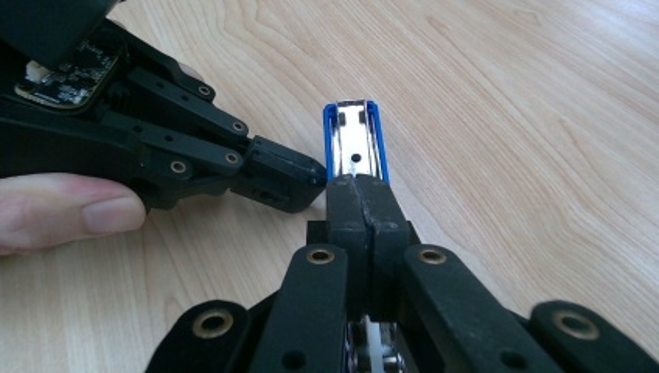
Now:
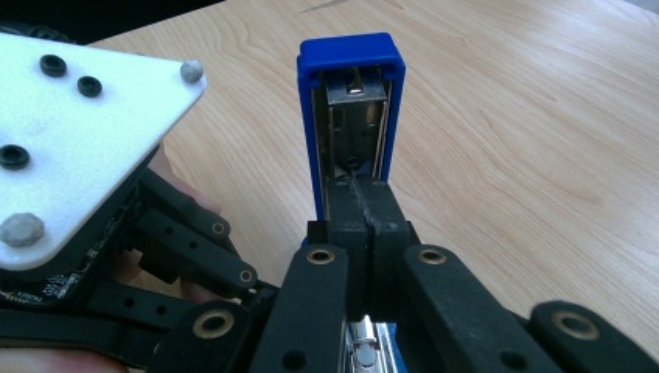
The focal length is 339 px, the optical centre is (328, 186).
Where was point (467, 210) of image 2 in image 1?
[542, 272]
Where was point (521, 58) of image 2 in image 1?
[618, 41]
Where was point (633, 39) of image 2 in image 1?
out of view
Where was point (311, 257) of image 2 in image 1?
on the gripper
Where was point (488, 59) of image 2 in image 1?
[571, 44]
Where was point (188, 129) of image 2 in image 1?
hidden
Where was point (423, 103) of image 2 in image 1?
[480, 107]
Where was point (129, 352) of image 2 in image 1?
on the gripper
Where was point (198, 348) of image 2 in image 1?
on the gripper
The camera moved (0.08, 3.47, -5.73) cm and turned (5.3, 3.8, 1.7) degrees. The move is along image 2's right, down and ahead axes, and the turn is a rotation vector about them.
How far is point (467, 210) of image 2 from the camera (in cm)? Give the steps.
In image 1: (542, 272)
Lens distortion: small
Without the rotation = (542, 272) rotated by (-5.3, -3.8, -1.7) degrees = (520, 296)
Parallax in y = 296 - 210 = 86 px
Pixels from centre = 296 - 186 = 110 px
Depth = (focal length * move down - pixels from centre * move ahead) / parallax = (339 * 3.47 - 110 * (-5.73)) / 86 = (1176.33 - (-630.3)) / 86 = 1806.63 / 86 = 21.0 cm
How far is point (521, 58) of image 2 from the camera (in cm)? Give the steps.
In image 1: (618, 41)
Lens distortion: small
Without the rotation = (618, 41) rotated by (-5.3, -3.8, -1.7) degrees = (569, 76)
Parallax in x = 569 - 521 = 48 px
Pixels from centre = 569 - 328 = 241 px
Depth = (focal length * move right - pixels from centre * move ahead) / parallax = (339 * 0.08 - 241 * (-5.73)) / 48 = (27.12 - (-1380.93)) / 48 = 1408.05 / 48 = 29.3 cm
